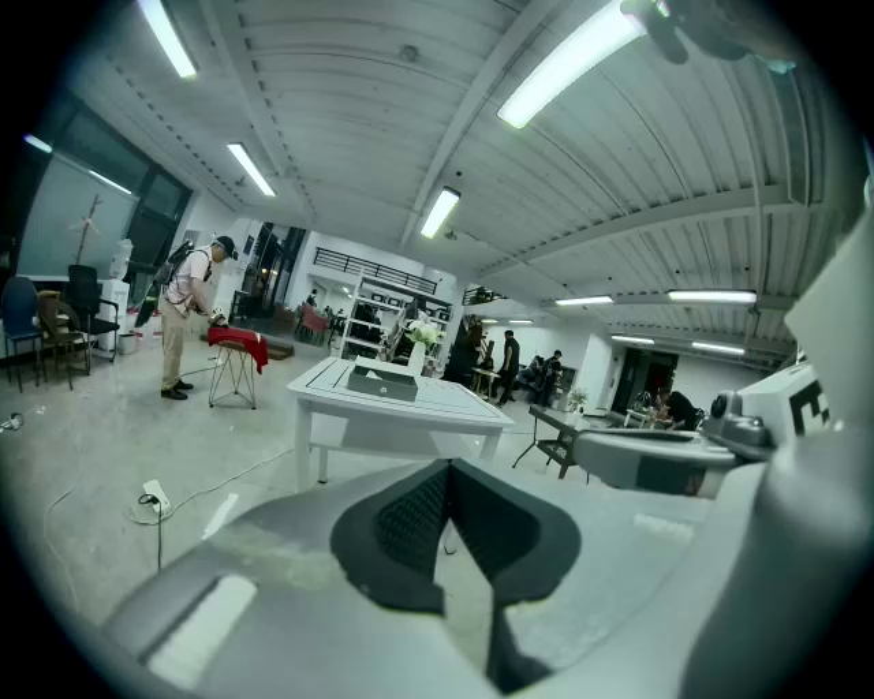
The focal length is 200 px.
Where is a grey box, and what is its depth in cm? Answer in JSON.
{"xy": [399, 387], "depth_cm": 66.9}
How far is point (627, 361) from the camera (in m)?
4.46
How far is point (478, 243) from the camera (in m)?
3.20
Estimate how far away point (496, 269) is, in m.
3.72
